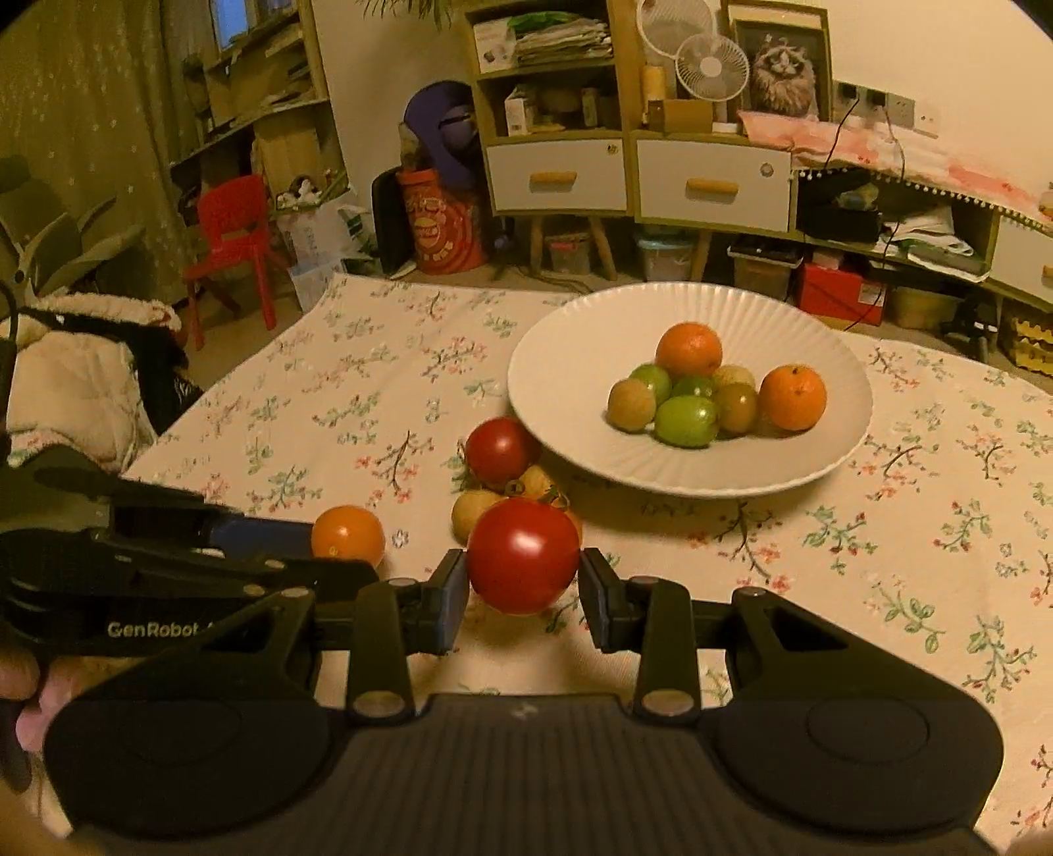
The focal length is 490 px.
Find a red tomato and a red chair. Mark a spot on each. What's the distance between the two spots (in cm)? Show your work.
Red tomato: pixel (524, 557), depth ≈ 13.6 cm
Red chair: pixel (231, 244), depth ≈ 138.1 cm
Gap in the image plane ≈ 125.3 cm
Depth gap = 138.1 - 13.6 = 124.5 cm
Total distance = sqrt(gap in the image plane^2 + depth gap^2) = sqrt(125.3^2 + 124.5^2) = 176.6 cm
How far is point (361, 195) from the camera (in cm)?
157.9
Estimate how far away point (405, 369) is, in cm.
36.6
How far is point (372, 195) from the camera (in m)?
1.272
